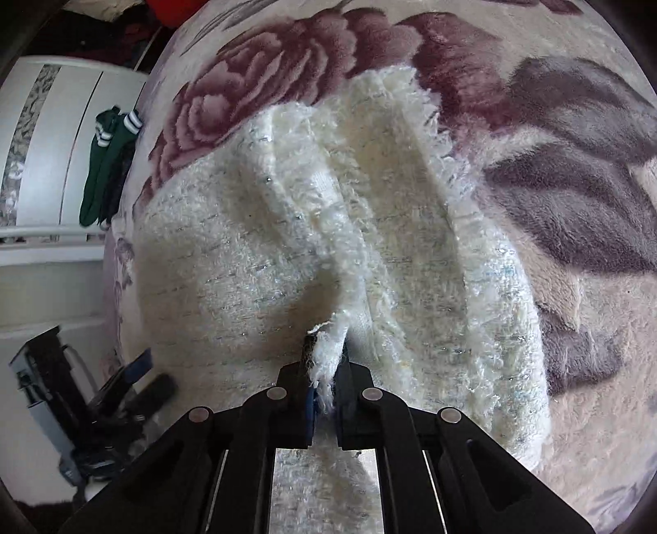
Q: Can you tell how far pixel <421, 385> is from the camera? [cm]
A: About 13.6 cm.
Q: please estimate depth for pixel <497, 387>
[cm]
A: About 12.2 cm.
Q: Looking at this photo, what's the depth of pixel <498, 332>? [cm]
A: About 12.4 cm.
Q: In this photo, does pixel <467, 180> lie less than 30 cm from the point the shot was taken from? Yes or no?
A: Yes.
